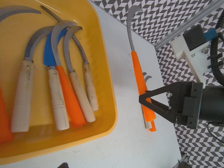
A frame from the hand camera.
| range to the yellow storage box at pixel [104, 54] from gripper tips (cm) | 26.5 |
